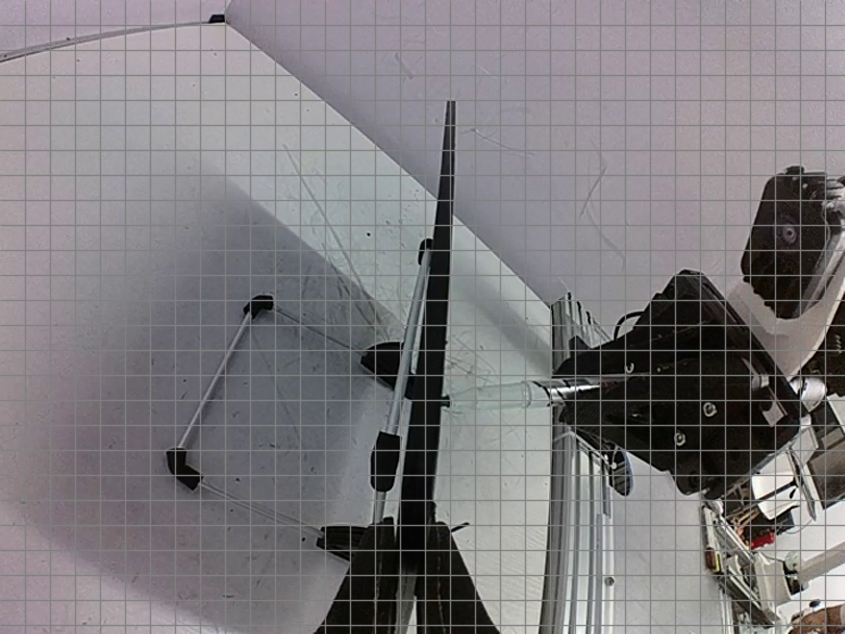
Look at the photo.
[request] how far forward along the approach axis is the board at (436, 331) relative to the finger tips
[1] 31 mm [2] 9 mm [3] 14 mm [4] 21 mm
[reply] 1
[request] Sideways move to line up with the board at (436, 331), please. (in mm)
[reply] right by 5 mm
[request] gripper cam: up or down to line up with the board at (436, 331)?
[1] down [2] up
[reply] 2
